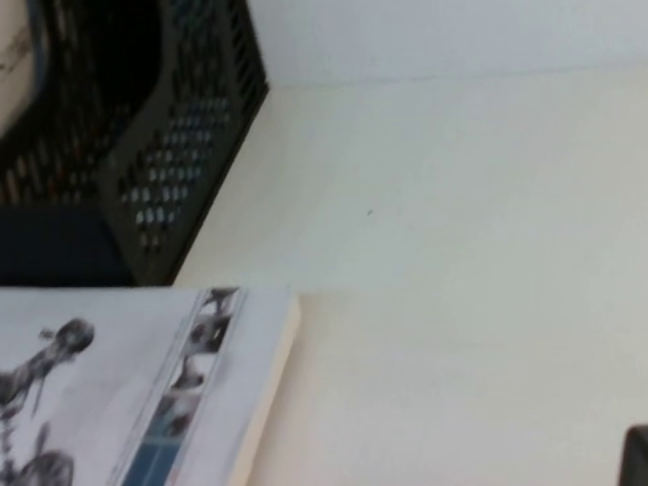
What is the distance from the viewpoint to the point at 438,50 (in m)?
0.622

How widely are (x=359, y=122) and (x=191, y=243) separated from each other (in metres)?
0.163

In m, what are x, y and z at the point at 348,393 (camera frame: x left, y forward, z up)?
(-0.013, 0.424, -0.079)

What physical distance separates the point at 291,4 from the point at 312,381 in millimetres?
322

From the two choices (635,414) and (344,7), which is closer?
(635,414)

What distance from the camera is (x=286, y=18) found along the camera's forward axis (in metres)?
0.637

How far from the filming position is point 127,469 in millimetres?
384

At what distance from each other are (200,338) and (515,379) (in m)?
0.168

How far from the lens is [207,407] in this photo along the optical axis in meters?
0.400

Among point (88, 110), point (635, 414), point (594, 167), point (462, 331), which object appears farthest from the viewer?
point (88, 110)

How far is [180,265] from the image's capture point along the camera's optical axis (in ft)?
1.738

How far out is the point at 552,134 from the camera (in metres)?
0.551

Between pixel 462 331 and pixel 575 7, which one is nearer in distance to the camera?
pixel 462 331

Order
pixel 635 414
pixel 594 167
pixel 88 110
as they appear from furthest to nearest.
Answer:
pixel 88 110 → pixel 594 167 → pixel 635 414

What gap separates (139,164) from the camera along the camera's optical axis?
49.2 centimetres

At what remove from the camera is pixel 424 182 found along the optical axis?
54.2 centimetres

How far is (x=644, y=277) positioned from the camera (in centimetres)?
43.9

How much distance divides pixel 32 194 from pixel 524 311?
0.318m

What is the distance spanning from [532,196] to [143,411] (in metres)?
0.269

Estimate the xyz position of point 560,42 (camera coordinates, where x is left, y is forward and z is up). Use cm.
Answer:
(-17.4, 59.5, 14.7)

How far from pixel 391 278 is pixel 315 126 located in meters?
0.185

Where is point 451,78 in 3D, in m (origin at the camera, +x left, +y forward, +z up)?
(-0.099, 0.631, 0.128)

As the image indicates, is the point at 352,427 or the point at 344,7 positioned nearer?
the point at 352,427
